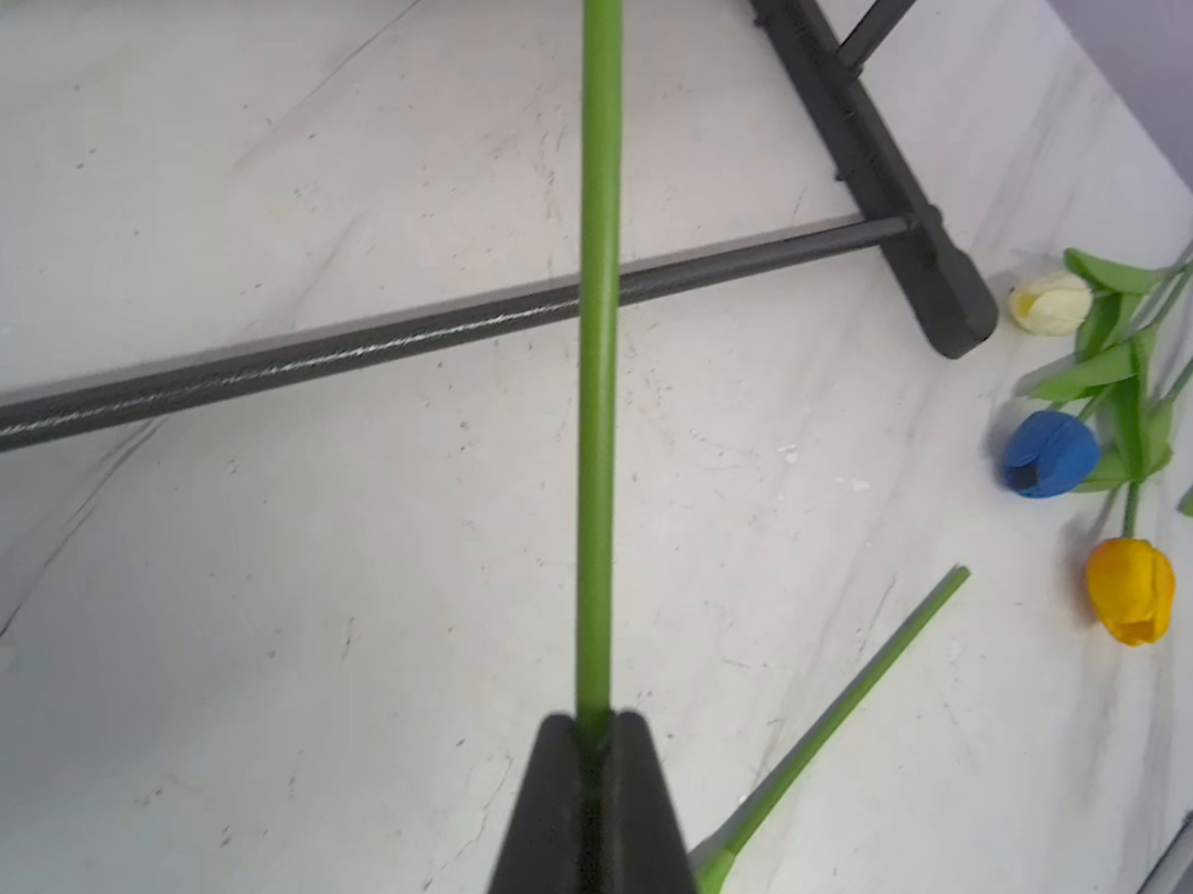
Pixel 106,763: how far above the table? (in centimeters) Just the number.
0.0
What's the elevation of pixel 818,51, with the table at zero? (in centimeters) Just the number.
2.1
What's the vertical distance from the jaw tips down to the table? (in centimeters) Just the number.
17.2
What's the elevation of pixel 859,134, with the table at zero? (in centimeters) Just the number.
1.7
